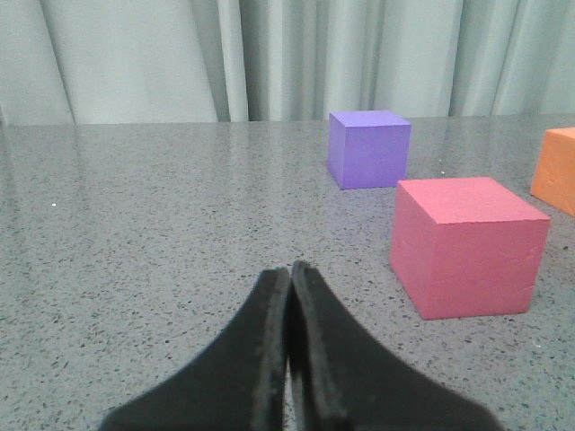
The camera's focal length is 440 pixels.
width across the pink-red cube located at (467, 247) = 8.4cm
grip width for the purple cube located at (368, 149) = 7.9cm
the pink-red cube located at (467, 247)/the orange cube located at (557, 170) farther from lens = the orange cube
